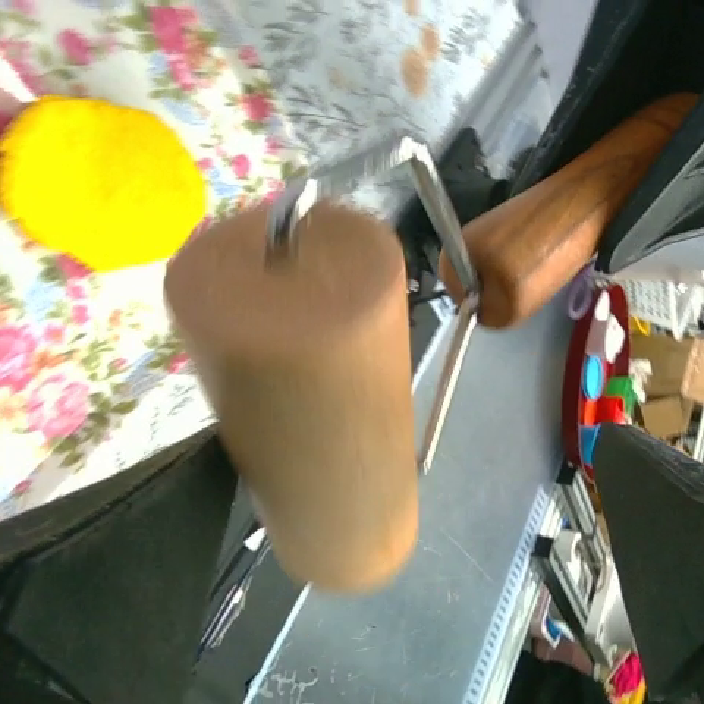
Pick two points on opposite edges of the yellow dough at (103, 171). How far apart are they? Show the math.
Actual size: about 7.5 cm
Opposite edges: (67, 253), (132, 109)
Size in the image = sqrt((132 - 67)^2 + (253 - 109)^2) = 158 px
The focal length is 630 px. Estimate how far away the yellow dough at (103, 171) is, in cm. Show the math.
Depth = focal length * actual size / size in the image = 630 * 7.5 / 158 = 29.9 cm
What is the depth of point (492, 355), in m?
0.684
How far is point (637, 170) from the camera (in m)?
0.179
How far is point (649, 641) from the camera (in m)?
0.114
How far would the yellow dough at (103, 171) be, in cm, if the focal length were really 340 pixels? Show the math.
Depth = focal length * actual size / size in the image = 340 * 7.5 / 158 = 16.1 cm
